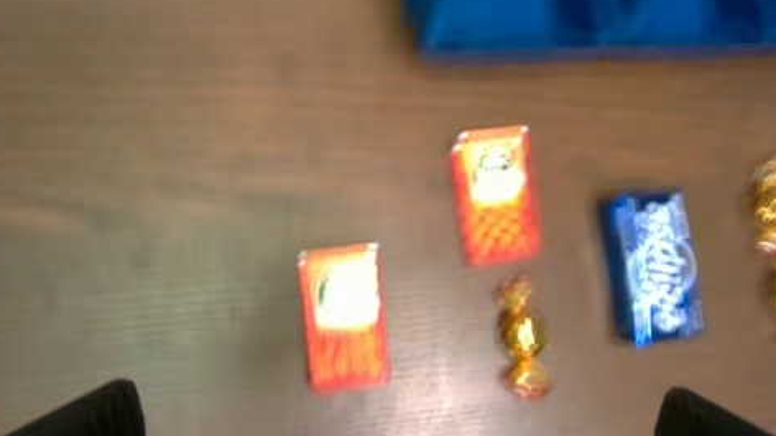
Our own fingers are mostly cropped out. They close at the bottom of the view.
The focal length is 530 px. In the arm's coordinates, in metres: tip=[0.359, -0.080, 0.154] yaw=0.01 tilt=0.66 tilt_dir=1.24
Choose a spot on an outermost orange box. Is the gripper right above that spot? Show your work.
Outermost orange box: at (346, 315)
Spot straight below the gripper: (324, 344)
Error right in the image ≈ 0.009 m
Error up in the image ≈ 0.014 m
Image right, in the arm's axes = (cos(yaw), sin(yaw)) = (cos(0.01), sin(0.01)) = (1.000, 0.010)
Image up, in the arm's axes = (-sin(yaw), cos(yaw)) = (-0.010, 1.000)
Move = error right · image right + error up · image up = 0.009 · (1.000, 0.010) + 0.014 · (-0.010, 1.000) = (0.009, 0.014) m
New position = tip + move = (0.359, -0.080) + (0.009, 0.014) = (0.368, -0.066) m
Length of the move = √(0.009² + 0.014²) = 0.017 m
Lined up (within 0.02 m)? 0.017 < 0.02, so yes
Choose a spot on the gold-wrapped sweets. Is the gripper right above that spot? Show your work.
Gold-wrapped sweets: at (526, 339)
Spot straight below the gripper: (324, 344)
Error right in the image ≈ 0.101 m
Error up in the image ≈ 0.003 m
Image right, in the arm's axes = (cos(yaw), sin(yaw)) = (cos(0.01), sin(0.01)) = (1.000, 0.010)
Image up, in the arm's axes = (-sin(yaw), cos(yaw)) = (-0.010, 1.000)
Move = error right · image right + error up · image up = 0.101 · (1.000, 0.010) + 0.003 · (-0.010, 1.000) = (0.101, 0.004) m
New position = tip + move = (0.359, -0.080) + (0.101, 0.004) = (0.460, -0.076) m
Length of the move = √(0.101² + 0.004²) = 0.101 m
Lined up (within 0.02 m)? 0.101 ≥ 0.02, so no
